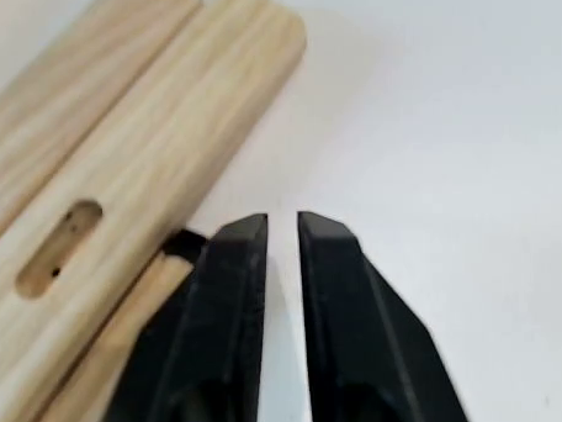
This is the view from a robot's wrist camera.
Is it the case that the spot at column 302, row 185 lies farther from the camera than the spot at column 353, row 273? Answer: Yes
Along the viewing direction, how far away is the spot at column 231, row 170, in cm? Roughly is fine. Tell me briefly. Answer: That's 13 cm.
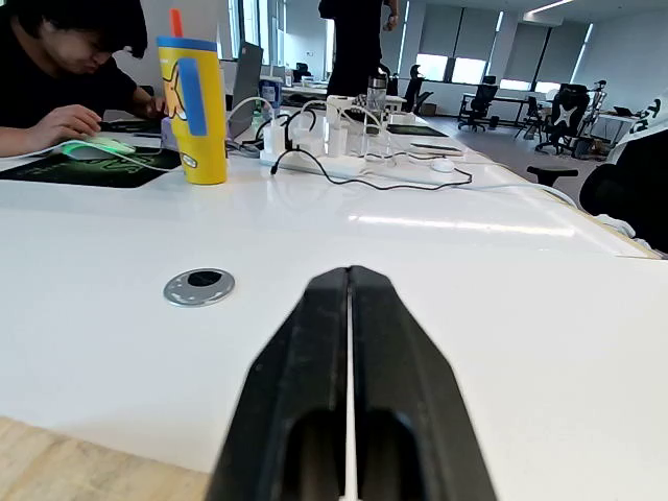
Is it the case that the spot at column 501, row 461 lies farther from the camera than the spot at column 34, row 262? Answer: No
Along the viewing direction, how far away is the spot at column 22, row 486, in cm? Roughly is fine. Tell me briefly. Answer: That's 13 cm.
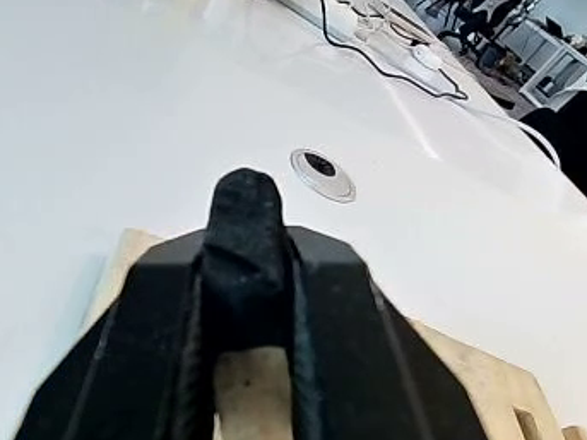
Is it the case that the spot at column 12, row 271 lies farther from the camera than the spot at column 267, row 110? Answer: No
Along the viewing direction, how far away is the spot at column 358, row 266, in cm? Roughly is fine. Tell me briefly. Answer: That's 8 cm.
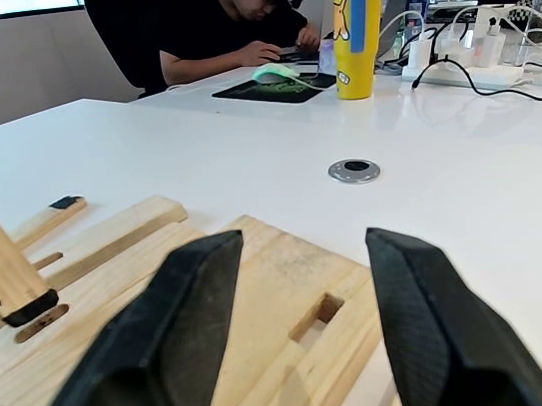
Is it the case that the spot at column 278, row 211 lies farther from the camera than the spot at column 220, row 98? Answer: No
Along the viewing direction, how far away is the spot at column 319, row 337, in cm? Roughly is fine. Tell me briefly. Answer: That's 15 cm.
